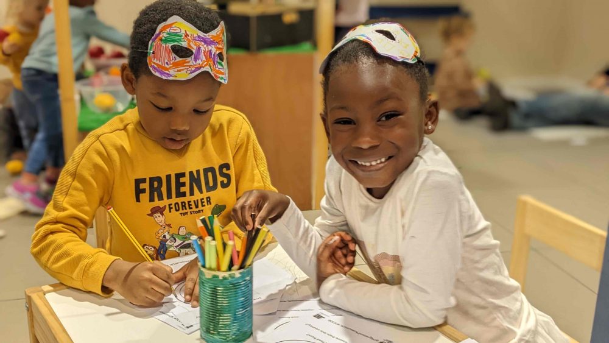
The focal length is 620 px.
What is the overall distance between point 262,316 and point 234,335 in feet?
0.33

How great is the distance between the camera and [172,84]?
3.15 ft

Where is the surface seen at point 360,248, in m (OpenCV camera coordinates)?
(0.09, 0.13, 1.01)

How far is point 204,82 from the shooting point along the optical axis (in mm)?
978

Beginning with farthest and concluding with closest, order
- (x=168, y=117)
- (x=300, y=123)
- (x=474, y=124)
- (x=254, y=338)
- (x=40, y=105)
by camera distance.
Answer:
1. (x=474, y=124)
2. (x=40, y=105)
3. (x=300, y=123)
4. (x=168, y=117)
5. (x=254, y=338)

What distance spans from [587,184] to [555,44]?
7.68ft

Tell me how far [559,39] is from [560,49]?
82mm

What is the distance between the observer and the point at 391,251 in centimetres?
92

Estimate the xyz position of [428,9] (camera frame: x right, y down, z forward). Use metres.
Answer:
(0.95, -1.25, 4.75)

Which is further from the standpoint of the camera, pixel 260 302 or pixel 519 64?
pixel 519 64

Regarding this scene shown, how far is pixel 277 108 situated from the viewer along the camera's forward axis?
6.31ft

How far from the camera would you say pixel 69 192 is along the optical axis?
0.98m

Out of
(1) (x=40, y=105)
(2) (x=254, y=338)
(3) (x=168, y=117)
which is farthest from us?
(1) (x=40, y=105)

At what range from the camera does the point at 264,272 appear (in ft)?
3.37

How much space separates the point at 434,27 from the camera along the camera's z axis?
4.82 meters

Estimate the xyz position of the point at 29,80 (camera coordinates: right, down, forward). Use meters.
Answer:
(-1.05, -0.35, 2.36)

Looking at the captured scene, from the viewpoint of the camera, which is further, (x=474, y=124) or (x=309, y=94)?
(x=474, y=124)

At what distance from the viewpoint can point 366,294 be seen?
34.9 inches

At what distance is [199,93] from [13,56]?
5.10 feet

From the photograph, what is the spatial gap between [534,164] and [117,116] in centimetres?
303

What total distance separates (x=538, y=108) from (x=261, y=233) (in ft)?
13.3

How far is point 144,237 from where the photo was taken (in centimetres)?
108

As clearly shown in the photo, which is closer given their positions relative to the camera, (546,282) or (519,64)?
(546,282)
